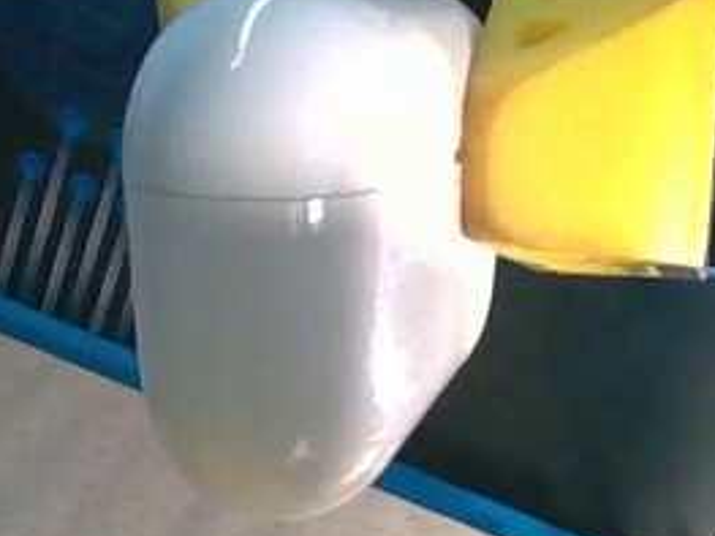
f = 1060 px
Work out how far the point at x=580, y=521 is from the camera's viewpoint. In mm, please. Write numbers in words. -> seven hundred thirteen millimetres
Between the point at x=371, y=53 and the point at x=153, y=12, which is further from where the shot was taken? -> the point at x=153, y=12
So how far away from us is the point at x=536, y=501 in this picture? In mm, please. Write numbers in words. -> seven hundred sixteen millimetres
